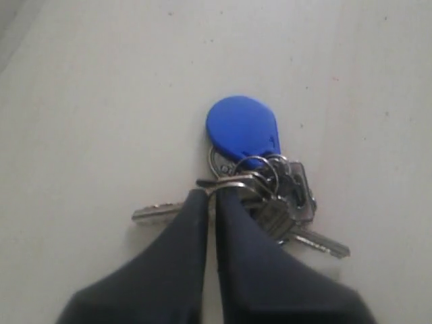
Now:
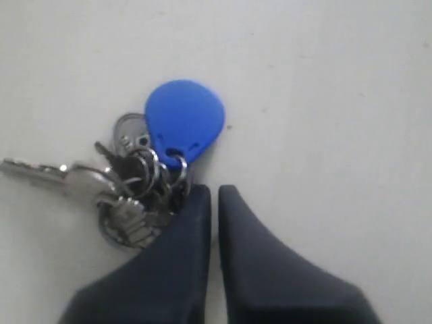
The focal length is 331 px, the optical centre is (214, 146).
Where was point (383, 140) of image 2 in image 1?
[414, 148]
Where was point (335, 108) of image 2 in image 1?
[369, 120]
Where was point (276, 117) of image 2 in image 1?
[316, 129]
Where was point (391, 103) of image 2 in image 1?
[419, 115]
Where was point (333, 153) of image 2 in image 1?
[370, 160]
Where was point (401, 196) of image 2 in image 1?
out of view
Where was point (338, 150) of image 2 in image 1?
[374, 158]
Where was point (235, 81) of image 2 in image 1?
[277, 97]
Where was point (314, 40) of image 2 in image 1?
[345, 60]
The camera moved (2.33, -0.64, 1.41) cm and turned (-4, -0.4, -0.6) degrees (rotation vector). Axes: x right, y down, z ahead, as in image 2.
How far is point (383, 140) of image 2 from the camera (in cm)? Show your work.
In image 1: (414, 148)
Lens distortion: small
Without the rotation = (414, 148) rotated by (4, 0.4, 0.6) degrees = (418, 127)
Parallax in x = 418 - 383 = 35 px
Pixels from centre = 418 - 214 = 204 px
Depth = (focal length × move right - pixels from centre × move ahead) / parallax = (331 × 2.33 - 204 × 1.41) / 35 = (771.23 - 287.64) / 35 = 483.59 / 35 = 13.8 cm
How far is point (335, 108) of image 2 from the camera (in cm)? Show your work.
In image 1: (369, 120)
Lens distortion: small
Without the rotation = (369, 120) rotated by (4, 0.4, 0.6) degrees = (373, 98)
Parallax in x = 373 - 335 = 38 px
Pixels from centre = 373 - 214 = 159 px
Depth = (focal length × move right - pixels from centre × move ahead) / parallax = (331 × 2.33 - 159 × 1.41) / 38 = (771.23 - 224.19) / 38 = 547.04 / 38 = 14.4 cm
